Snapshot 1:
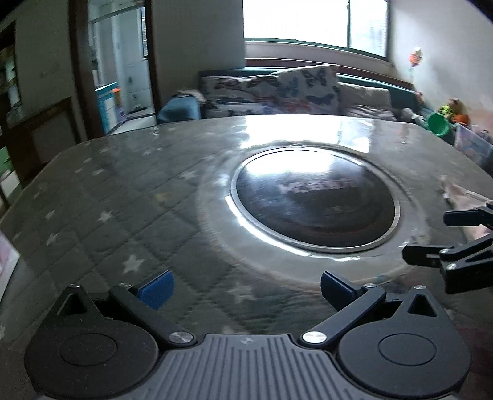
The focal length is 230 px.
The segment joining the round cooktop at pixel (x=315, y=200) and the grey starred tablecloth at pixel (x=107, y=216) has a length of 25.5 centimeters.
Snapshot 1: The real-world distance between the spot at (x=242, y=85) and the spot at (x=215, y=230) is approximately 163.8 centimeters.
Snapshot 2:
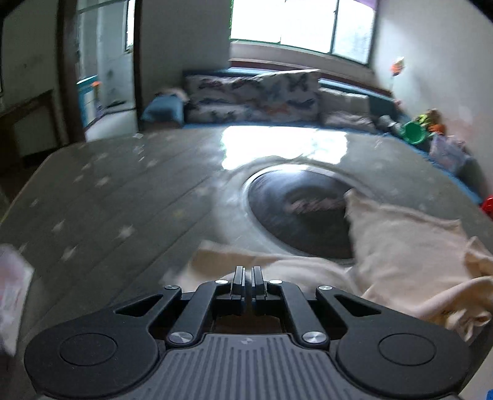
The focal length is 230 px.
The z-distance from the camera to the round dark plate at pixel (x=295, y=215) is 31.5 centimeters.
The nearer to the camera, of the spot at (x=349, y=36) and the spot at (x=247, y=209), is the spot at (x=247, y=209).
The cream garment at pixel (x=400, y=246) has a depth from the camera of 27.9 centimeters.
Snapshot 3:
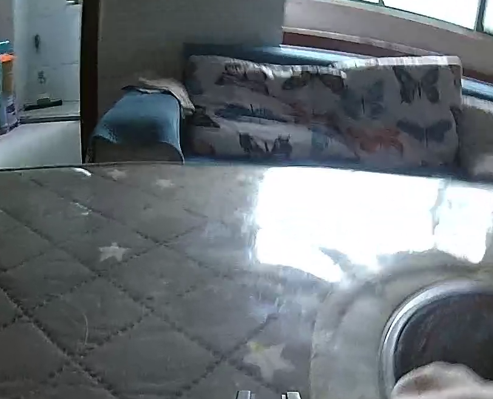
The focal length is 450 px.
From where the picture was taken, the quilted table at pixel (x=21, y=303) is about 25.1 centimeters away.
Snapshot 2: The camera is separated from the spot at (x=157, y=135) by 49.8 centimeters.
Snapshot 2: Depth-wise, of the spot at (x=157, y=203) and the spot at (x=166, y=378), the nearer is the spot at (x=166, y=378).
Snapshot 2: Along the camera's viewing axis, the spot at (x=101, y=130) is 222.5 centimeters out.
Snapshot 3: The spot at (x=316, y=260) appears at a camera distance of 33.0 centimeters.
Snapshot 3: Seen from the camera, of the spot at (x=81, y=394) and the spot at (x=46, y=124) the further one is the spot at (x=46, y=124).
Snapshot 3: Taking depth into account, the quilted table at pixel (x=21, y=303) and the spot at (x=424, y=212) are 37.9 centimeters apart.
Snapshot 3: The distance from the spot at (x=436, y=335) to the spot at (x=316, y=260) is 10.5 centimeters.
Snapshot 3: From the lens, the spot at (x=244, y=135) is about 152.5 centimeters away.
